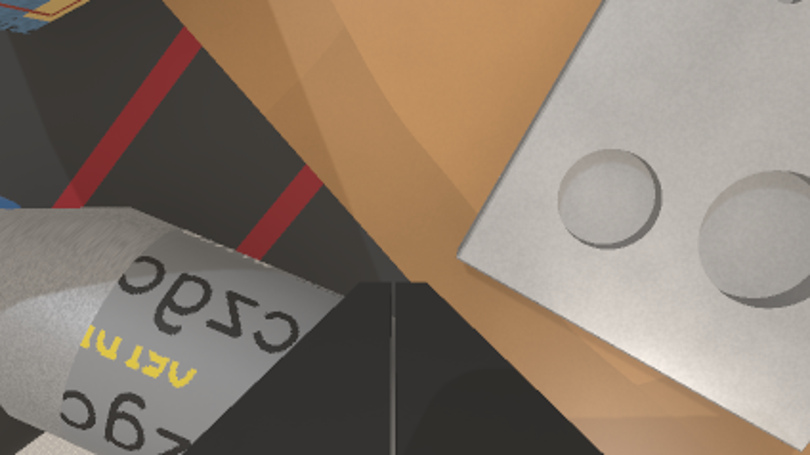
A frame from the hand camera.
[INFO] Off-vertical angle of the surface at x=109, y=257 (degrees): 34
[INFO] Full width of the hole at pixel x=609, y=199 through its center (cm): 2
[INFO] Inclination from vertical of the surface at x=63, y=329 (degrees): 70
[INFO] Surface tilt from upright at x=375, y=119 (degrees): 90
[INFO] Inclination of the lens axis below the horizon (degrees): 77
